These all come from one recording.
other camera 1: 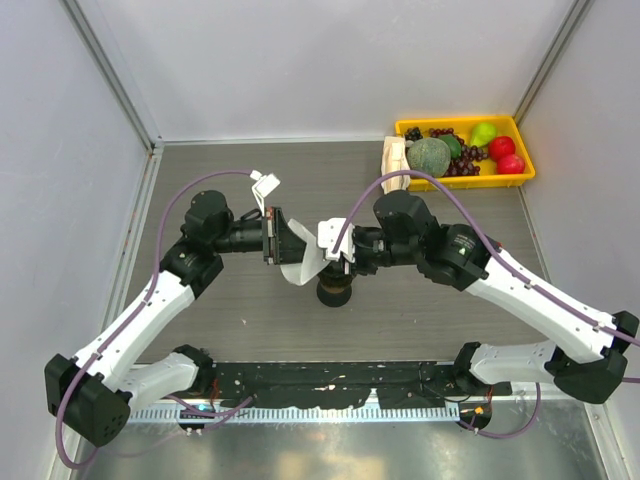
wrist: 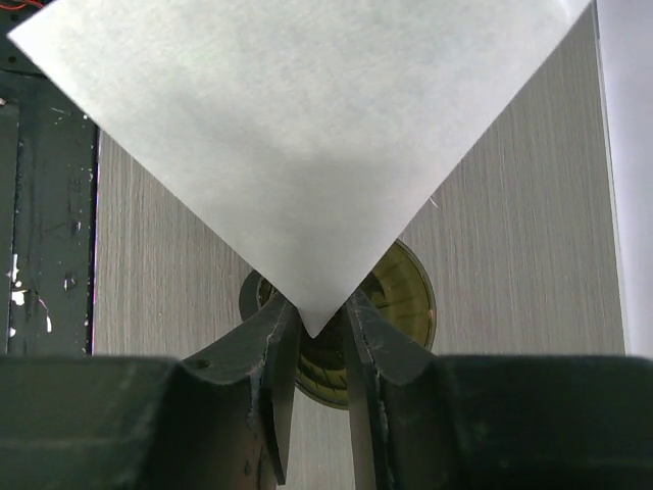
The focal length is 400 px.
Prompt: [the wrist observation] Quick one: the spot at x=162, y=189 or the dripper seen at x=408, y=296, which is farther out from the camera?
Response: The spot at x=162, y=189.

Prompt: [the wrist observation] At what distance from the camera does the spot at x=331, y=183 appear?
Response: 0.109 meters.

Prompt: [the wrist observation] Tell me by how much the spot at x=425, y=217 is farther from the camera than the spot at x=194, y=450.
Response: 0.445 meters.

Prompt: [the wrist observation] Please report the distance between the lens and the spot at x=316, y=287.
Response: 0.125 meters.

